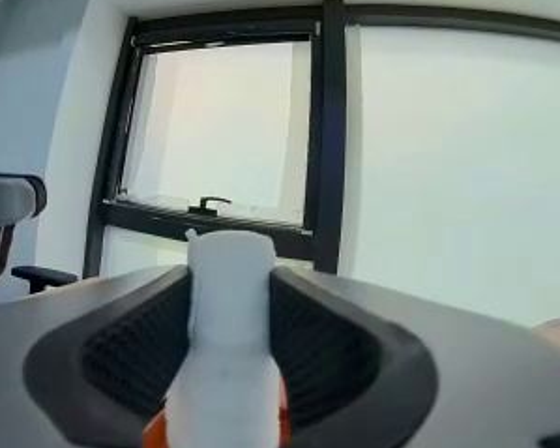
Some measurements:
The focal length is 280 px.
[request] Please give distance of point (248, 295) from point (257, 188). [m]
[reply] About 0.945 meters.
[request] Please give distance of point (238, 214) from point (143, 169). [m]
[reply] About 0.466 meters.
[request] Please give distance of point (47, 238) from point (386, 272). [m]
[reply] About 1.184 meters.
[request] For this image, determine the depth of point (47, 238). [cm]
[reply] About 82.4 centimeters.
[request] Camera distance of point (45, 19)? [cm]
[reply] About 72.4 centimeters.
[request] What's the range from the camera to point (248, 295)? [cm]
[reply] About 11.8 centimeters.
